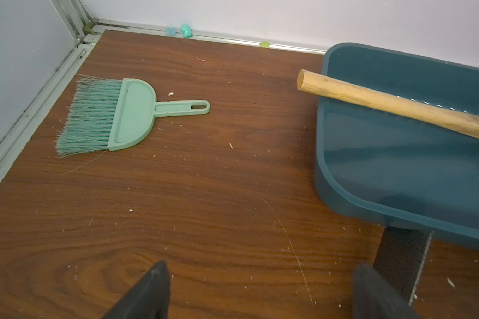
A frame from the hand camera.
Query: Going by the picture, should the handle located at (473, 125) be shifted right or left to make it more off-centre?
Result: right
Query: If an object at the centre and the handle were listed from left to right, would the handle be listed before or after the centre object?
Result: after
